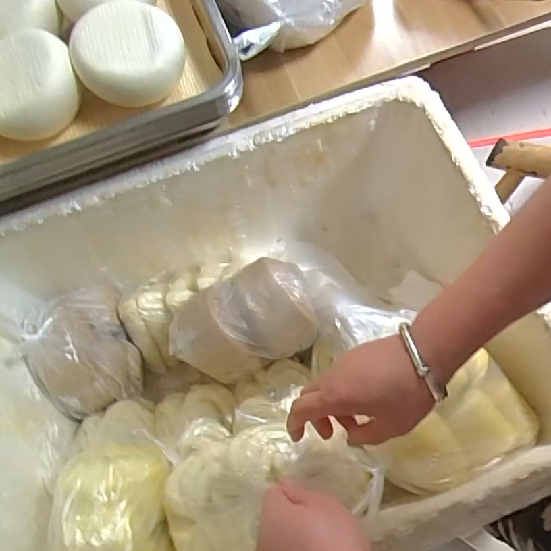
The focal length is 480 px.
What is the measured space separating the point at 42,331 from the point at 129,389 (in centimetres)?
13.4

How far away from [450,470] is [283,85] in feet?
1.42

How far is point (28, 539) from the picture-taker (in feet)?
1.48

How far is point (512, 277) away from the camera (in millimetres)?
313

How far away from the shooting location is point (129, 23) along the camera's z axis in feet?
1.48

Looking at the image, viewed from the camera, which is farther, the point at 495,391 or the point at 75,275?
the point at 75,275

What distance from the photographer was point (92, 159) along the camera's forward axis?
0.47m

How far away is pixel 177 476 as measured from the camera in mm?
468

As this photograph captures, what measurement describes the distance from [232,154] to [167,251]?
207 millimetres

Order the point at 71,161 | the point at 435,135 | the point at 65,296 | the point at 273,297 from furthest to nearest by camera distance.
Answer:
1. the point at 65,296
2. the point at 273,297
3. the point at 435,135
4. the point at 71,161

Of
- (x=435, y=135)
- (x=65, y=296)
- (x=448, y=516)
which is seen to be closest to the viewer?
(x=448, y=516)

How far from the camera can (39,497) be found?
508 mm

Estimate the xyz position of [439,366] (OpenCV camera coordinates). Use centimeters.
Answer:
(11.4, 6.4, 33.2)

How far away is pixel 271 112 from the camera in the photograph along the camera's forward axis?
0.53 metres

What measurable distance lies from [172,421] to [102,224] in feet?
0.85

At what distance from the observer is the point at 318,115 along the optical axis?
52.1cm

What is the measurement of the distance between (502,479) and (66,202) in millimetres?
497

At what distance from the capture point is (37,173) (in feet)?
1.49

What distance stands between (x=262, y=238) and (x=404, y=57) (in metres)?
0.33

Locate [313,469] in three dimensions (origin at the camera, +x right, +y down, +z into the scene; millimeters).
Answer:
(33, 170, 416)

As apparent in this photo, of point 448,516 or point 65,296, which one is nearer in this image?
point 448,516

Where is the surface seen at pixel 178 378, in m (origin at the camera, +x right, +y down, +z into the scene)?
(-0.146, 0.155, 0.721)

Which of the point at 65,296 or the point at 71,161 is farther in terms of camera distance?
the point at 65,296
